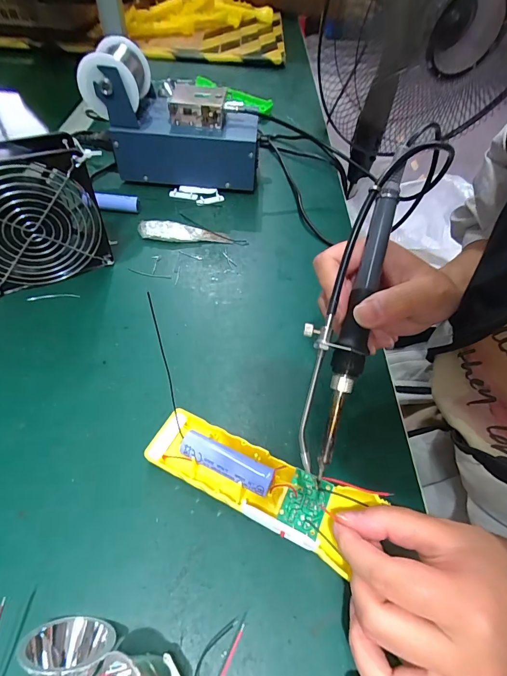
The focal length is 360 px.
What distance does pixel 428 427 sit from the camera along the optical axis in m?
0.347

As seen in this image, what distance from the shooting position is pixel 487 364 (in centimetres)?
26.2

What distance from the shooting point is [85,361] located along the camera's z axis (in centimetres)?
31.3

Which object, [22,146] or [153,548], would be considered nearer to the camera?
[153,548]

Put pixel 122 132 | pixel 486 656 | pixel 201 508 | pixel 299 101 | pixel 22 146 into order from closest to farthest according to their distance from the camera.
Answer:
pixel 486 656, pixel 201 508, pixel 22 146, pixel 122 132, pixel 299 101

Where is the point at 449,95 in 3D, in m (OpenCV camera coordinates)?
(0.335, -0.414, 0.618)

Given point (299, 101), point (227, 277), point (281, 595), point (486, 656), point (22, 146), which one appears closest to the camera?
point (486, 656)

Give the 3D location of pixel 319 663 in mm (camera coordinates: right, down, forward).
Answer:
(37, 182, 202)

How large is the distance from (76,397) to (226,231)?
25.5 cm

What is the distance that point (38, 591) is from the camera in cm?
21.2

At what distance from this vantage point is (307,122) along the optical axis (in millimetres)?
663

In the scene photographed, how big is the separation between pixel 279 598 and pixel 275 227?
37.4 centimetres

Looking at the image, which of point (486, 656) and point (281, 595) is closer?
point (486, 656)

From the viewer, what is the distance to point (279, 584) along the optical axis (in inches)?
8.84

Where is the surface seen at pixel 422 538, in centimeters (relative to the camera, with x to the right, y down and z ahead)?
(9.3, 11.0, 19.8)

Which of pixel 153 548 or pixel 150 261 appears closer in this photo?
pixel 153 548

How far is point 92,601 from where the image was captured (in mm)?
212

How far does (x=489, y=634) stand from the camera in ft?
0.503

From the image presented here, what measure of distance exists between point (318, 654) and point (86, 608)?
0.444ft

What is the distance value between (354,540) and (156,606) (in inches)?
4.87

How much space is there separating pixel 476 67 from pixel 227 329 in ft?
1.874

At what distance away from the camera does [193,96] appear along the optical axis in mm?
443

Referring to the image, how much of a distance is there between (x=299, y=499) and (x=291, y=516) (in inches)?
0.42
